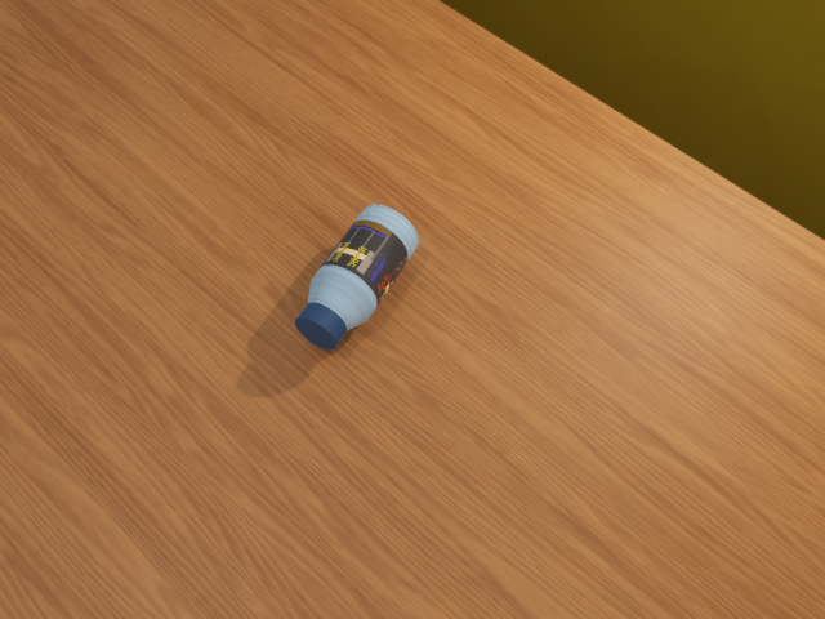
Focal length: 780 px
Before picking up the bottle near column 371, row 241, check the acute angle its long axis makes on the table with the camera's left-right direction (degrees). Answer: 62
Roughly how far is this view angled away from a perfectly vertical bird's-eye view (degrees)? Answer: 32
